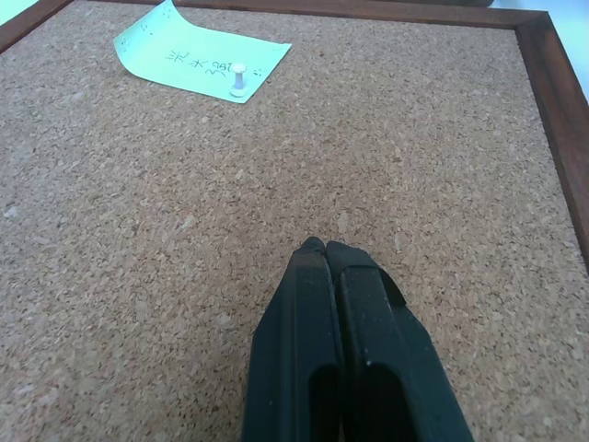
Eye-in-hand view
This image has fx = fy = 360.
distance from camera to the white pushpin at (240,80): 15.5 centimetres
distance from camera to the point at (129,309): 9.8 centimetres
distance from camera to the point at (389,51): 17.6 centimetres
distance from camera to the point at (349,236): 11.0 centimetres
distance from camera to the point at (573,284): 9.9 centimetres
